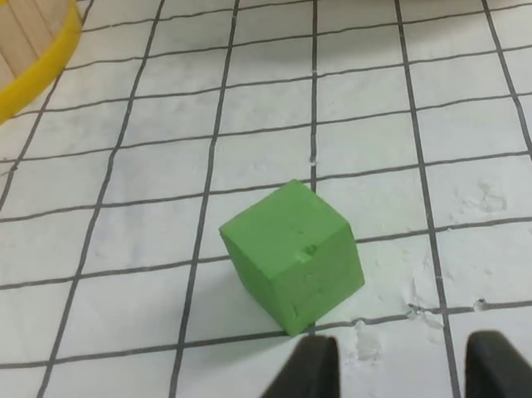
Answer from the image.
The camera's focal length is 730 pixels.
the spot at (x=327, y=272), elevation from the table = 21 millimeters
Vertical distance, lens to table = 209 millimeters
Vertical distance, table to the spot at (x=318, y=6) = 0 millimeters
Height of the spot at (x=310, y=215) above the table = 35 millimeters
